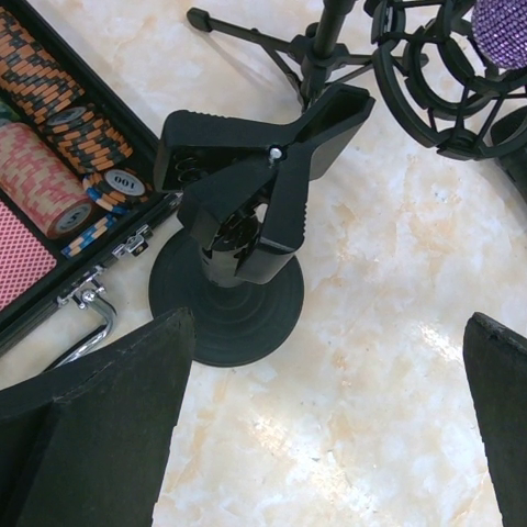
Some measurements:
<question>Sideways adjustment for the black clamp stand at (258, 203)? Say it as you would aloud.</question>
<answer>two centimetres to the left</answer>
